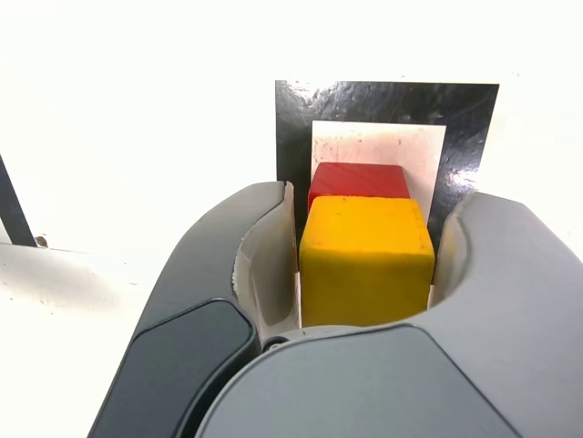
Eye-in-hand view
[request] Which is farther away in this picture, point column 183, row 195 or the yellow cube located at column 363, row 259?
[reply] Point column 183, row 195.
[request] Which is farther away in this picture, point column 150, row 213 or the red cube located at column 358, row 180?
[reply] Point column 150, row 213.
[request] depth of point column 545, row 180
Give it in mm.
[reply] ~164mm.
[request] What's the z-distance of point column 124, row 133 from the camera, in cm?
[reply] ~19.3cm.
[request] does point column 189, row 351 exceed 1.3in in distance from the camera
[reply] Yes.
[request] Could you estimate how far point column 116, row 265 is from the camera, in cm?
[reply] ~23.8cm.
